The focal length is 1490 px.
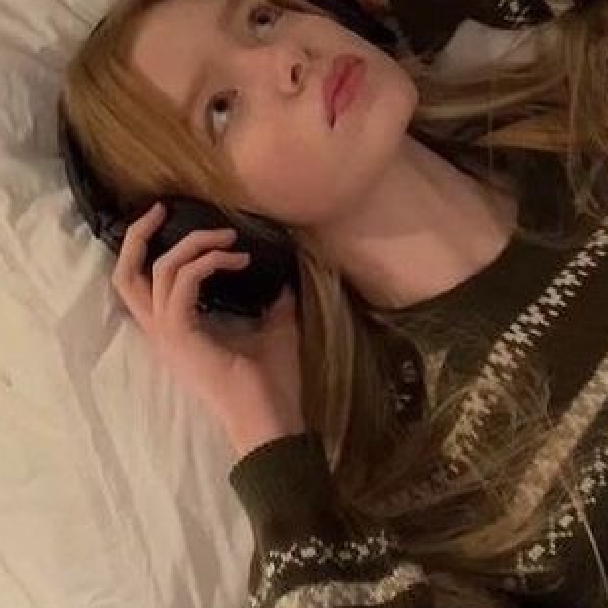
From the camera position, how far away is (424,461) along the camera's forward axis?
1.07m

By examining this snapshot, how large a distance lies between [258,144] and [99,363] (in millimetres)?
190

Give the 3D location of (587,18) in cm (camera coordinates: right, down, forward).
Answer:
(21, -21, 114)

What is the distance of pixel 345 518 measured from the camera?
1.01m

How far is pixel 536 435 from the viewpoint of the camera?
1.03m

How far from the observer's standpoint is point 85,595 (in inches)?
41.1

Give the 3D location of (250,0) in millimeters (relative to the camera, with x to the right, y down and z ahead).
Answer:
(-37, -210, 1039)

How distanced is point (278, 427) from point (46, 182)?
0.81 ft

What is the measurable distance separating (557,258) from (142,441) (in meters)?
0.32

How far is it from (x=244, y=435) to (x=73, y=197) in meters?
0.21

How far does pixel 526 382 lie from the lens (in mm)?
1037

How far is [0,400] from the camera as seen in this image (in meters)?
1.08

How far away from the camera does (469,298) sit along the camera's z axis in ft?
3.49

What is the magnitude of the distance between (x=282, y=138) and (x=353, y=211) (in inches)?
3.8

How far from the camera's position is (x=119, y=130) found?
3.32 ft

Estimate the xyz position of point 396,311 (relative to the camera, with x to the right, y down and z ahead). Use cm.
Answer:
(7, 1, 109)

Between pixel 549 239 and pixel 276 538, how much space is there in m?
0.29

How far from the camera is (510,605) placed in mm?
1059
